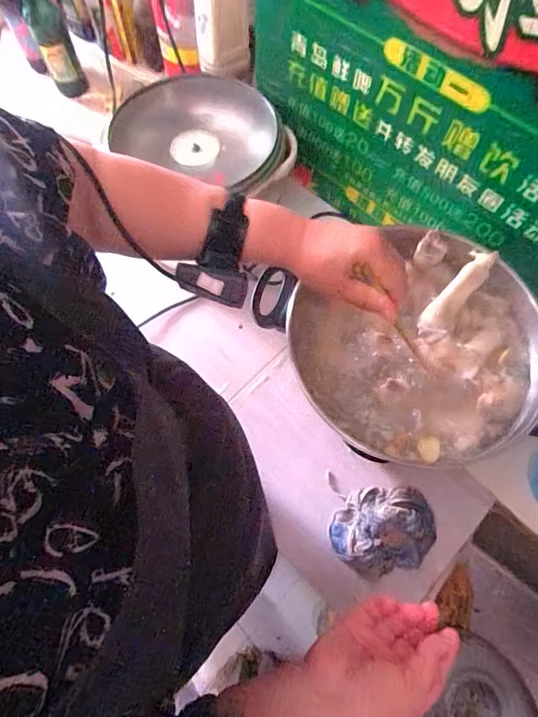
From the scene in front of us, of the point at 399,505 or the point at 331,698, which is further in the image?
the point at 399,505

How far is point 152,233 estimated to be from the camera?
1.311 ft

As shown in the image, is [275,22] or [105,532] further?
[275,22]

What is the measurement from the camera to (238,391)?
2.304 feet

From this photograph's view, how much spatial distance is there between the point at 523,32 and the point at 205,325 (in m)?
0.551

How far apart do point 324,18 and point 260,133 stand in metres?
0.219

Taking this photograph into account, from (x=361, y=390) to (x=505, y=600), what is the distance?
0.628 metres

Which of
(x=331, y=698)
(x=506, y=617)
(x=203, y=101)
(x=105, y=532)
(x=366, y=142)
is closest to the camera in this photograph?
(x=105, y=532)

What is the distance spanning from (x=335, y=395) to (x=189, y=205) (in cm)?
29.1

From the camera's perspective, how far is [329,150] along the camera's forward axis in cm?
74.3

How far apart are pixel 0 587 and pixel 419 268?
568mm

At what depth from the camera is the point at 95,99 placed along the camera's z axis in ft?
3.139

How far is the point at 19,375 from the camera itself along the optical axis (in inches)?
8.68

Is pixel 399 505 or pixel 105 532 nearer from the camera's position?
pixel 105 532

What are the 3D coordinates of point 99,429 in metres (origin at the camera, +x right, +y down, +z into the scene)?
(-0.099, 0.041, 0.248)

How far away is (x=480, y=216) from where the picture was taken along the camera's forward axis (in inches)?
24.10

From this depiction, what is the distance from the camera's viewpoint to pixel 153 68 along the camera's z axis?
961mm

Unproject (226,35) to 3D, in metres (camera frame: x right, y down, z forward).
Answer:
(-0.081, -0.616, 0.778)

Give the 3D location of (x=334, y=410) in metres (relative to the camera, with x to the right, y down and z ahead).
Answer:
(0.082, 0.064, 0.539)

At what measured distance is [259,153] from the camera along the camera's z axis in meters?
0.749

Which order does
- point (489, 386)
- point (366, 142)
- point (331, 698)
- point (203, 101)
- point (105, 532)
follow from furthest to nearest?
point (203, 101) → point (366, 142) → point (489, 386) → point (331, 698) → point (105, 532)

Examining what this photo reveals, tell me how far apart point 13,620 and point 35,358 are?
0.122 metres

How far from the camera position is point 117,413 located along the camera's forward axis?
10.31 inches
